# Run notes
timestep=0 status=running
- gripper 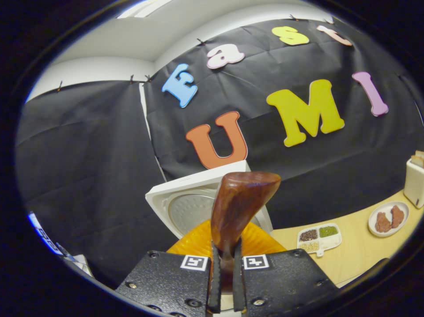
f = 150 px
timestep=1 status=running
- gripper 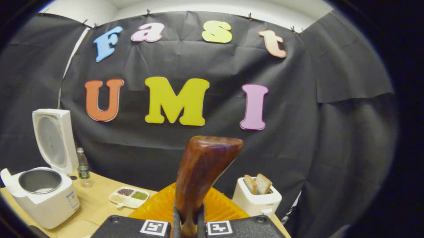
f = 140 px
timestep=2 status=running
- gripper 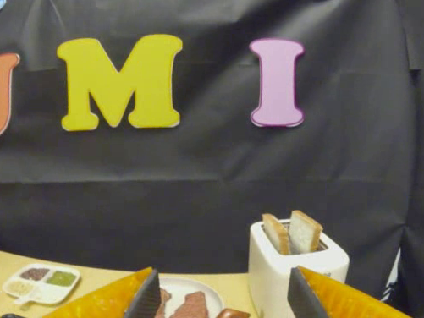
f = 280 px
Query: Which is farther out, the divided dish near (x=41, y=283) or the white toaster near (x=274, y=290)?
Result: the divided dish
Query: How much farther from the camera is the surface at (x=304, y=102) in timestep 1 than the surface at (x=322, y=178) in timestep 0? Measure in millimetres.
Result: 304 millimeters
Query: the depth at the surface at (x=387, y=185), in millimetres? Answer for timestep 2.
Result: roughly 770 millimeters
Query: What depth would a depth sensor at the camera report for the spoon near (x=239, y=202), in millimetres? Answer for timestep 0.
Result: roughly 69 millimeters
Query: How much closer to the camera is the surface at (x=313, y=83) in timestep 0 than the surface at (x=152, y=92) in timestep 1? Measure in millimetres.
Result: 276 millimeters
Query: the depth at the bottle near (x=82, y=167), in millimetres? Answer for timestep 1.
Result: roughly 383 millimeters
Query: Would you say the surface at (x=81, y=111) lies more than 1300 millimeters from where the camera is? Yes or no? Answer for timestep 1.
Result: no
